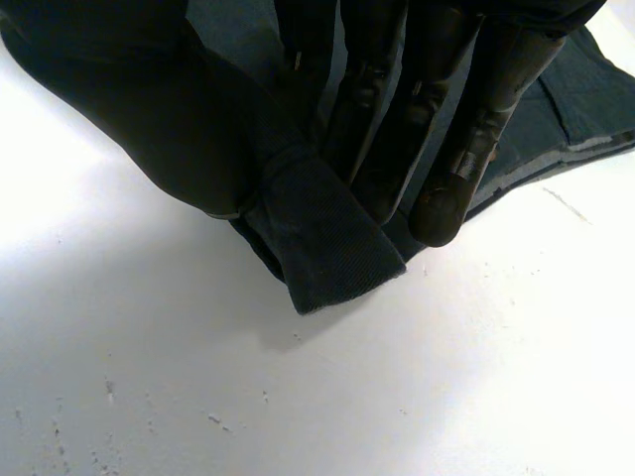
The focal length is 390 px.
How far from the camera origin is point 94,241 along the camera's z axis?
126 mm

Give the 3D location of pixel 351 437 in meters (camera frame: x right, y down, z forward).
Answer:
(0.013, 0.068, 0.131)

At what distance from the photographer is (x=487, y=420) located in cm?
15.5

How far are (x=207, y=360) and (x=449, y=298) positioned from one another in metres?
0.106

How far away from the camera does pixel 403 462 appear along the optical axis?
5.28 inches

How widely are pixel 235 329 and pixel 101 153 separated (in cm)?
7.8

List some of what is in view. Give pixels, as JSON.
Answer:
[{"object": "cloth", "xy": [327, 239]}]

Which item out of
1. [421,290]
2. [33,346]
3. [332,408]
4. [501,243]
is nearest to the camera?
[33,346]

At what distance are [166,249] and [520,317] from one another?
0.162 metres

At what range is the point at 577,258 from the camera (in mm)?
225

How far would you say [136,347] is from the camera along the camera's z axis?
0.119 metres

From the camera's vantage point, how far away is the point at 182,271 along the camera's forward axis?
0.132m

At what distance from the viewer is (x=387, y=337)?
15.2 cm

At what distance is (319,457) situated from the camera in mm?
125

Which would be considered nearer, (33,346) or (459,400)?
(33,346)

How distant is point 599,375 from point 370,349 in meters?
0.132

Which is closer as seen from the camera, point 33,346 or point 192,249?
point 33,346

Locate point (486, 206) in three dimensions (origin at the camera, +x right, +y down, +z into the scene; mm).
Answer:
(93, -15, 210)
